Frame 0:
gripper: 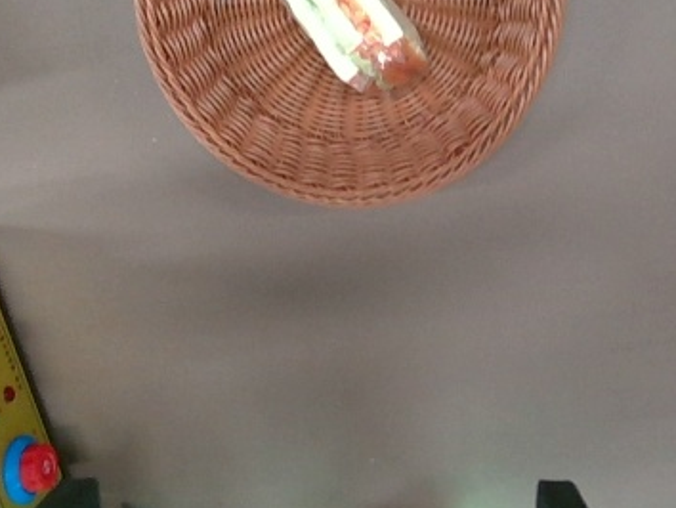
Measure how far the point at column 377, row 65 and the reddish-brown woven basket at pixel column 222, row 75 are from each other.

It's about 16.6cm.

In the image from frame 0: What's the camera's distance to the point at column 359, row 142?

About 58.1cm.

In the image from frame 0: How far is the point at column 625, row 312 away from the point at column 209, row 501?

That's roughly 44.1cm.

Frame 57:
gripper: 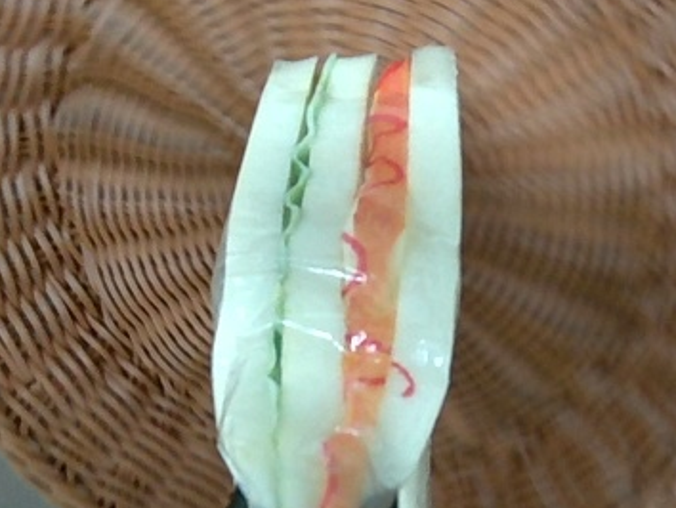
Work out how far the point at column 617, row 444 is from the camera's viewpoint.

The depth is 23.9cm.

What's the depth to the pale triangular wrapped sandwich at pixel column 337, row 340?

13.5cm.

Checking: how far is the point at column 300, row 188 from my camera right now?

Looks like 15.0cm.

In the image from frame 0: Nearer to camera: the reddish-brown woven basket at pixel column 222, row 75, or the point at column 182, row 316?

Going with the reddish-brown woven basket at pixel column 222, row 75.

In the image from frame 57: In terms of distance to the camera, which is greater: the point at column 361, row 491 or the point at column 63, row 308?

It would be the point at column 63, row 308.

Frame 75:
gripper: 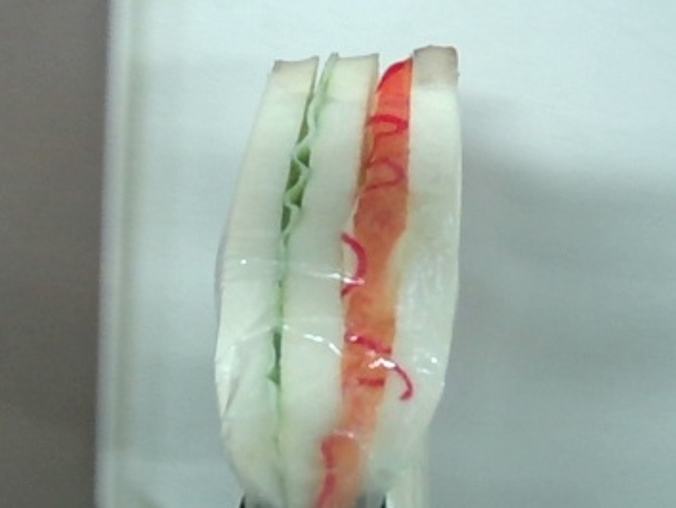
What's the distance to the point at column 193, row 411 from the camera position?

The point at column 193, row 411 sits about 29.7cm away.

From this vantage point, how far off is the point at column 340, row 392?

It's about 13.0cm away.

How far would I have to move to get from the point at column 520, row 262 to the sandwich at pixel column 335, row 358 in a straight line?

My estimate is 15.2cm.

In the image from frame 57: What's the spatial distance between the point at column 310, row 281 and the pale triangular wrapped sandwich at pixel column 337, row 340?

About 1.3cm.

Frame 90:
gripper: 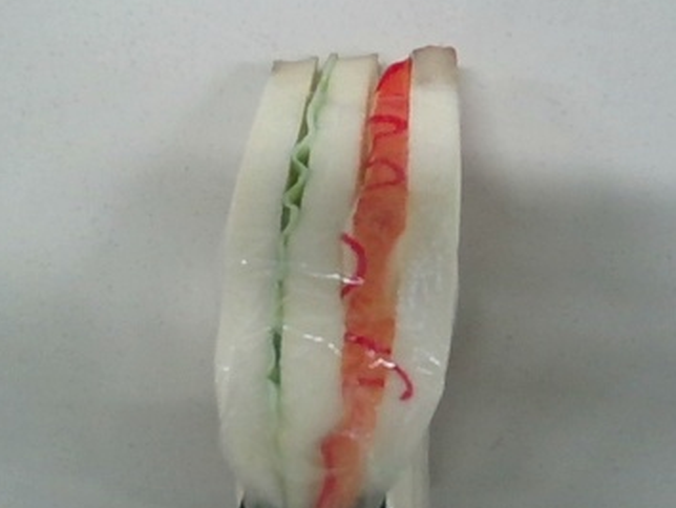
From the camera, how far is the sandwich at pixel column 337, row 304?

13.3cm, roughly.

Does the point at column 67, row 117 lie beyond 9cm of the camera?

yes

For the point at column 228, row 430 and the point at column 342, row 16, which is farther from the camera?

Farther: the point at column 342, row 16

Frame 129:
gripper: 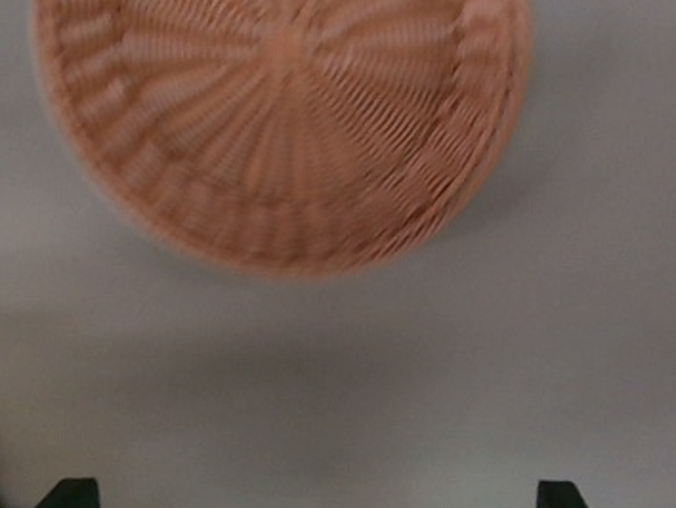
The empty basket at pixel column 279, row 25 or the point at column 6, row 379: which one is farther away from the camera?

the point at column 6, row 379

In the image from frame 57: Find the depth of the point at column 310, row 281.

14.0cm from the camera.

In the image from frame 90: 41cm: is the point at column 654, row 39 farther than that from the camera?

no

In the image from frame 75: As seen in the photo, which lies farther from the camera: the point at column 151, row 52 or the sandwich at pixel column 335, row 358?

The more distant is the point at column 151, row 52.

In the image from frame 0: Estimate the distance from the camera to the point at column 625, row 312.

The depth is 63.7cm.

